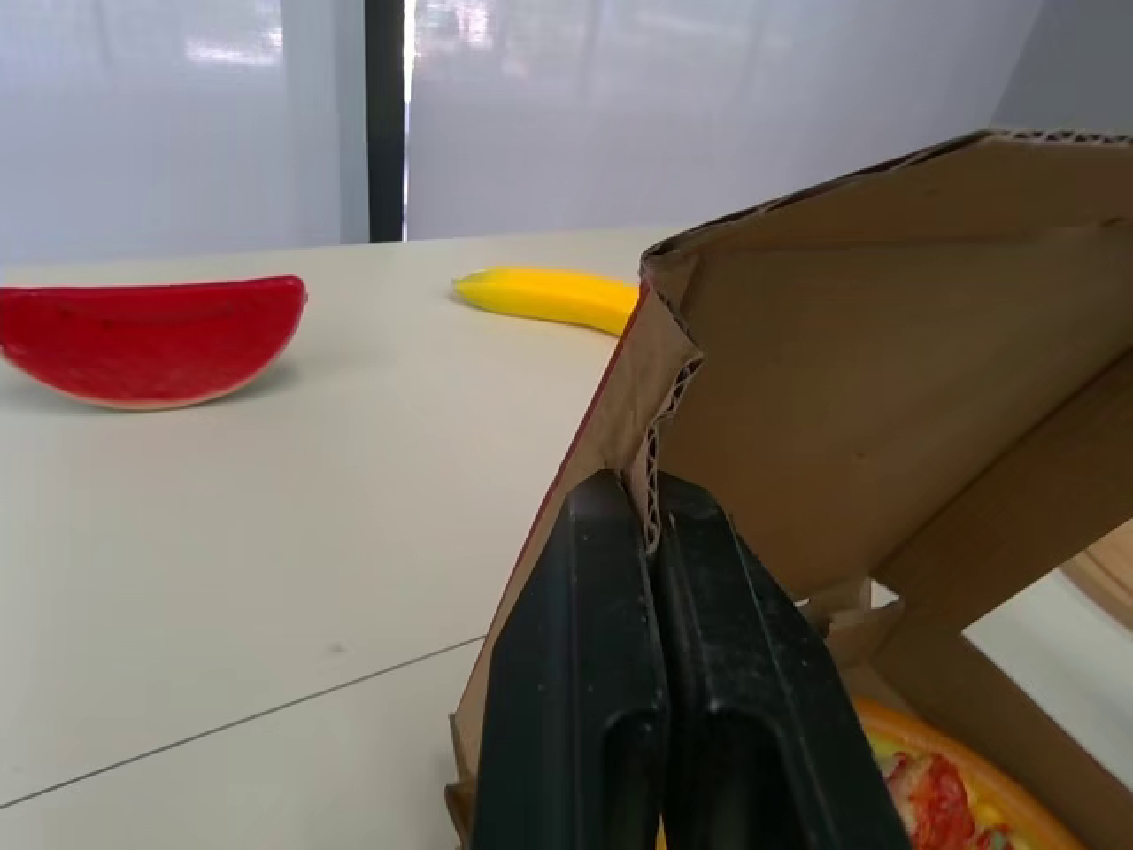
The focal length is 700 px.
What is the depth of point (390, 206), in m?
0.742
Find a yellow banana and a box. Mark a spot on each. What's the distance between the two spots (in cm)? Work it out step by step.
Yellow banana: pixel (588, 300), depth ≈ 48.9 cm
Box: pixel (974, 464), depth ≈ 23.0 cm
Difference across the image ≈ 15.7 cm
Depth difference = 48.9 - 23.0 = 25.9 cm
Distance = √(difference across the image² + depth difference²) = √(15.7² + 25.9²) = 30.3 cm
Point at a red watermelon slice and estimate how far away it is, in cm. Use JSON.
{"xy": [119, 346], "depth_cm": 32.9}
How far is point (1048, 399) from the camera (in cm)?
21.2
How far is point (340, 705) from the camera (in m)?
0.237
